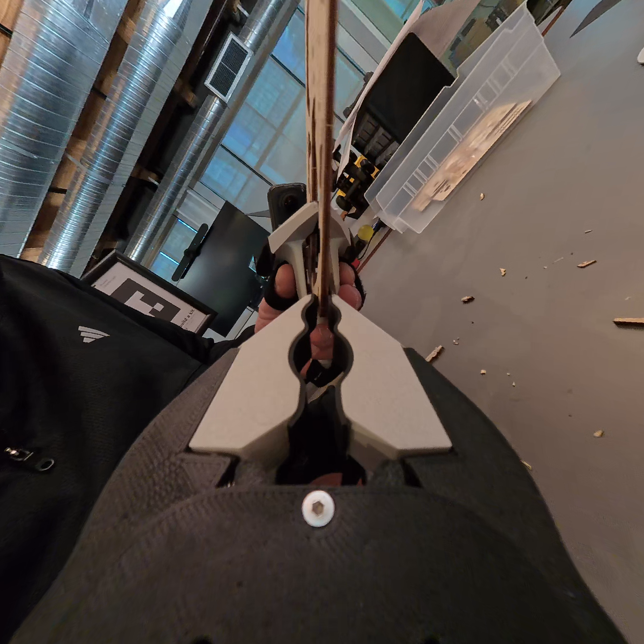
camera to pixel (202,11) distance pls Answer: ~254 centimeters.
Let me check the distance from pixel (286,147) to pixel (88,12). Answer: ~303 centimeters.
Pick the farther one: pixel (304,317) or pixel (178,94). Answer: Pixel (178,94).
How far back from the lens is pixel (88,12)? Answer: ~185 centimeters.
How far into the scene is pixel (439,451), counting from the camera? Answer: ~6 centimeters.
